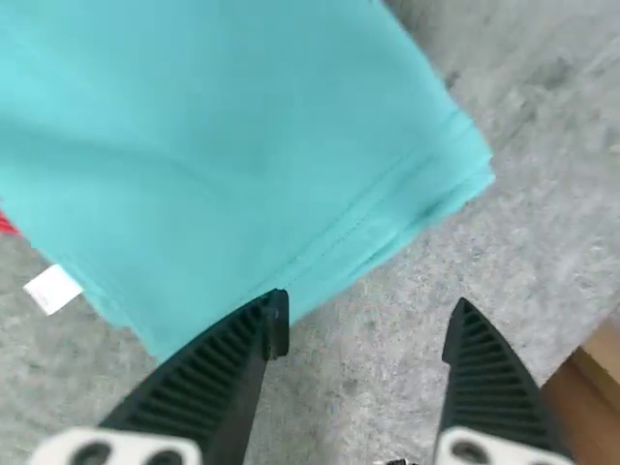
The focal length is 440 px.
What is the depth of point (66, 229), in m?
0.161
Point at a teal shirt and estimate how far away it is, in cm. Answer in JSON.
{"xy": [223, 137], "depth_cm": 16.2}
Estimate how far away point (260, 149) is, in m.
0.159
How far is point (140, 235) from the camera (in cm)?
16.3
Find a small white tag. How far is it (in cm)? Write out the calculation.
Pixel: (53, 288)
Endpoints: (36, 303), (69, 275)
Size in the image = sqrt((69 - 36)**2 + (303 - 275)**2) = 43 px
Actual size ~ 1.6 cm
Depth = focal length * actual size / size in the image = 440 * 1.6 / 43 = 16.4 cm
